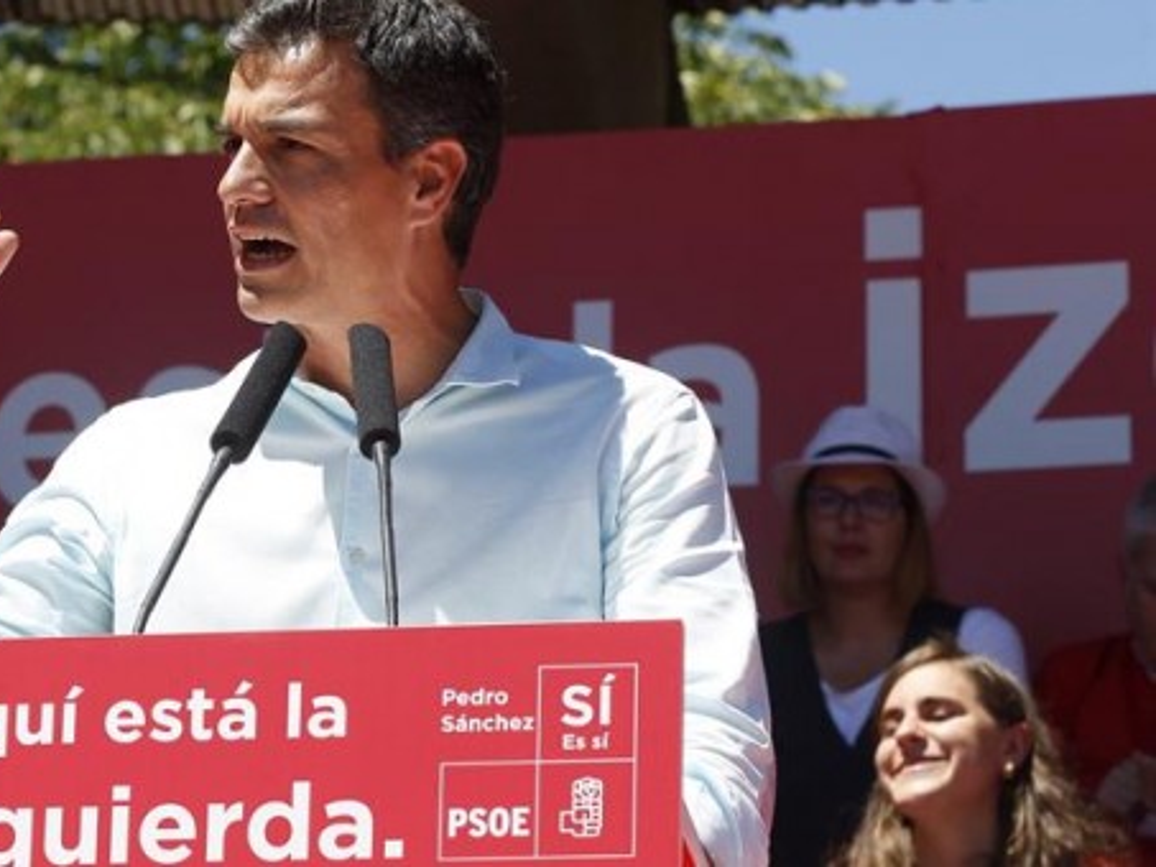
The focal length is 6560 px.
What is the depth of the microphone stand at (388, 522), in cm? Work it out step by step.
Edges: (381, 440), (391, 627)
Real size across the line of sight ≈ 15.7 cm
Size in the image = √((391 − 381)² + (627 − 440)²) = 187 px
Distance = focal length × real size / size in the image = 6560 × 15.7 / 187 = 550.8 cm
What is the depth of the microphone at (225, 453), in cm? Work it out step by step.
Edges: (294, 326), (132, 626)
Real size across the line of sight ≈ 30.3 cm
Size in the image = √((294 − 132)² + (626 − 326)²) = 341 px
Distance = focal length × real size / size in the image = 6560 × 30.3 / 341 = 582.9 cm
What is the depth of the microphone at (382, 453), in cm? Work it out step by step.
Edges: (363, 322), (398, 625)
Real size across the line of sight ≈ 26.8 cm
Size in the image = √((398 − 363)² + (625 − 322)²) = 305 px
Distance = focal length × real size / size in the image = 6560 × 26.8 / 305 = 576.4 cm
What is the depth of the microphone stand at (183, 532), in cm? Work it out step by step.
Edges: (228, 449), (136, 634)
Real size across the line of sight ≈ 17.4 cm
Size in the image = √((228 − 136)² + (634 − 449)²) = 207 px
Distance = focal length × real size / size in the image = 6560 × 17.4 / 207 = 551.4 cm
